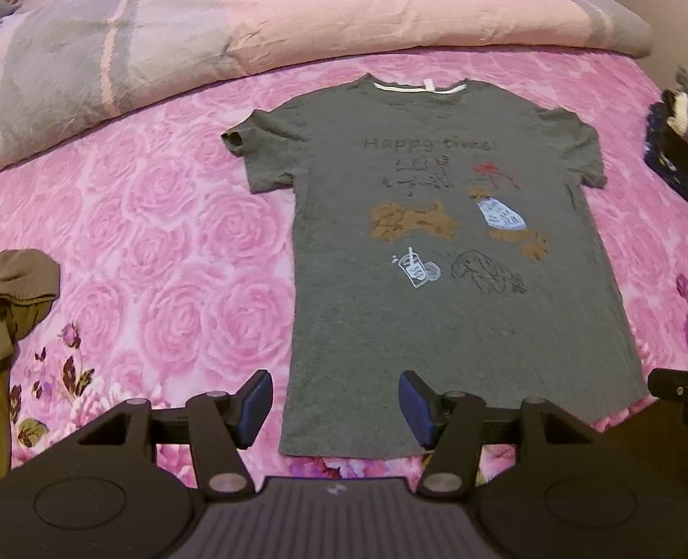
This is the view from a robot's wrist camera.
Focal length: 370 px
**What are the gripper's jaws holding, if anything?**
The gripper's jaws are open and not holding anything.

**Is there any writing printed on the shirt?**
Yes, there is.

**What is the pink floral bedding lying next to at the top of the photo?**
It is next to a rolled or folded blanket in grey and pale pink.

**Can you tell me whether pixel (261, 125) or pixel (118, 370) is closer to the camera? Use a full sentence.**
From the camera's viewpoint, the closer of pixel (261, 125) and pixel (118, 370) is pixel (118, 370).

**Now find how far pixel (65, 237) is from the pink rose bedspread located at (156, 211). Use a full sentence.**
The distance separating the pink rose bedspread located at (156, 211) and pixel (65, 237) is roughly 0.193 metres.

